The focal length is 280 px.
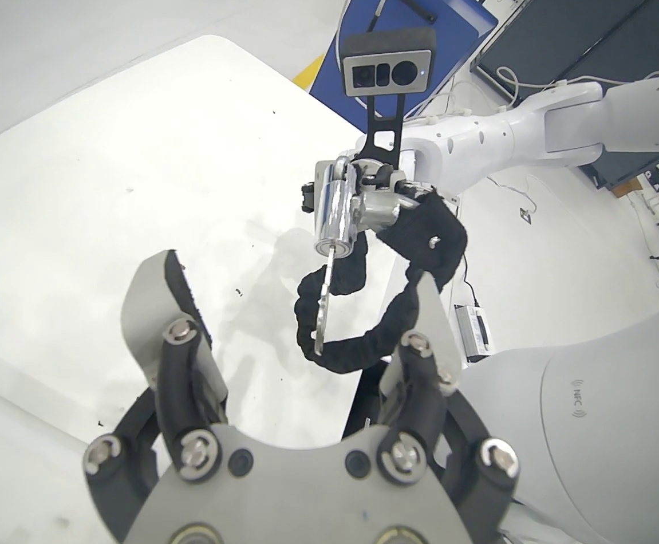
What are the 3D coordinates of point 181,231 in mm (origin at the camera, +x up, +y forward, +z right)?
(57, 359, -205)

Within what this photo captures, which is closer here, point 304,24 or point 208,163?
point 208,163

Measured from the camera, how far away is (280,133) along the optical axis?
532mm

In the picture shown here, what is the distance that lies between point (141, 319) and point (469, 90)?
4002 millimetres

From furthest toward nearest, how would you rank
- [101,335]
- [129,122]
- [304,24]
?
[304,24]
[129,122]
[101,335]

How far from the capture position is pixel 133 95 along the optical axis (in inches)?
16.16

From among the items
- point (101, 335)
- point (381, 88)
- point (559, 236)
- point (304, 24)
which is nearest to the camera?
point (381, 88)

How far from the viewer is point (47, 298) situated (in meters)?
0.26

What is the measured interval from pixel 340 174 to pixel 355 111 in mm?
1144

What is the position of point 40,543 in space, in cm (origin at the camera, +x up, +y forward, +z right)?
(-21.6, 16.2, -22.5)

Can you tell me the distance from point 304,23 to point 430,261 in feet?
9.23

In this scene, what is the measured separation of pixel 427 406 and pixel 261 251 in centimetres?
36.1

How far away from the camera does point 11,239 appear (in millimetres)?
256

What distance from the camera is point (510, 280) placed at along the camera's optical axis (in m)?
1.86

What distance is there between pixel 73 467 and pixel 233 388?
0.16 metres

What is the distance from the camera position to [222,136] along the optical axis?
1.521ft

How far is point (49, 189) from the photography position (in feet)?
0.97

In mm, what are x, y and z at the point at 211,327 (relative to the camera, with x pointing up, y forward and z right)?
(-70, 327, -146)

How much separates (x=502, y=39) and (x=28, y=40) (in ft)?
14.07

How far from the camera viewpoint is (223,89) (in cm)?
51.3

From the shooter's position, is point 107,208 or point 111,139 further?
point 111,139

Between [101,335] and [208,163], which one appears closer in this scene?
[101,335]

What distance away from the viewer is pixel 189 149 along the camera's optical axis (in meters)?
0.42
